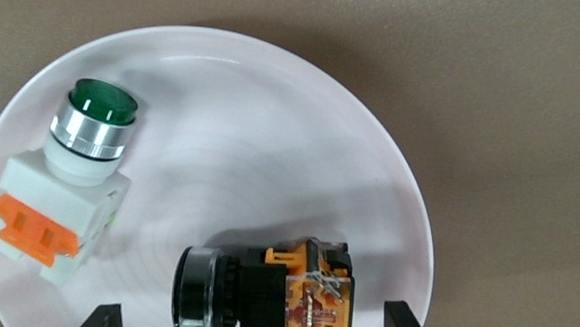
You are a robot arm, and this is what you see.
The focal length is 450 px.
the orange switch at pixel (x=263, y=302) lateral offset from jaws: 0.4 cm right
